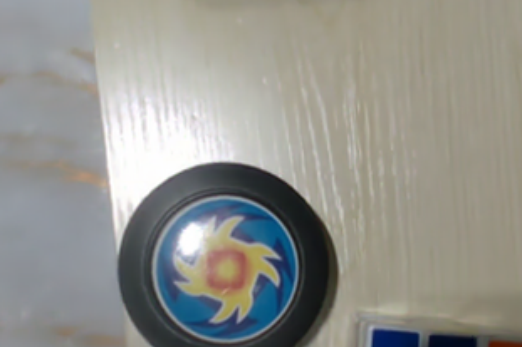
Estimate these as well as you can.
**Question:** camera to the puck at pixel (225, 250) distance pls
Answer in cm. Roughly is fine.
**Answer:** ~26 cm

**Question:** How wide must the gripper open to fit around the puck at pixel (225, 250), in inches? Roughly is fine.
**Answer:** ~3 in

